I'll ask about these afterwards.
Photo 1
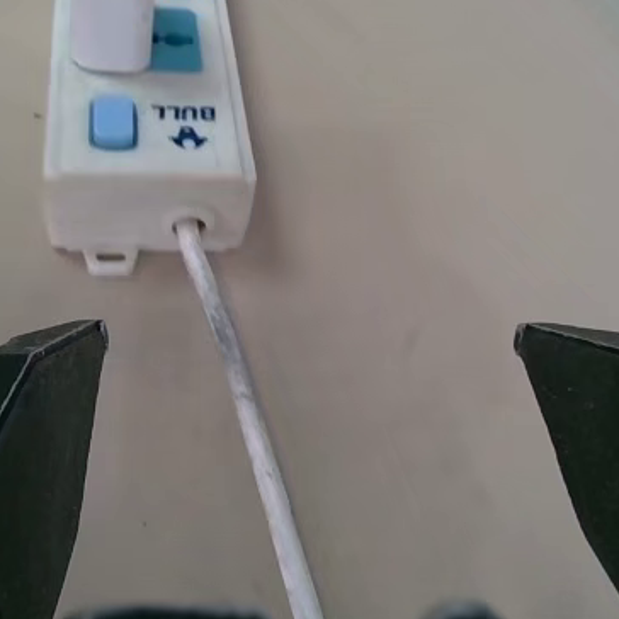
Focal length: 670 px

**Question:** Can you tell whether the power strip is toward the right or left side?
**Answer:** left

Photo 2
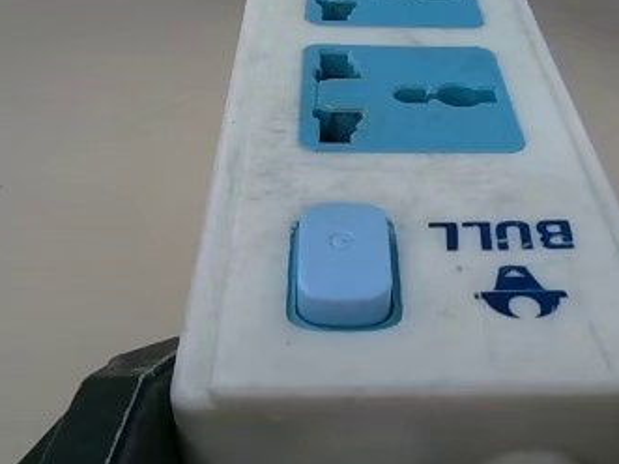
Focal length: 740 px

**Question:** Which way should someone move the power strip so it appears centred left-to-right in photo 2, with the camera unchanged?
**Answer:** left

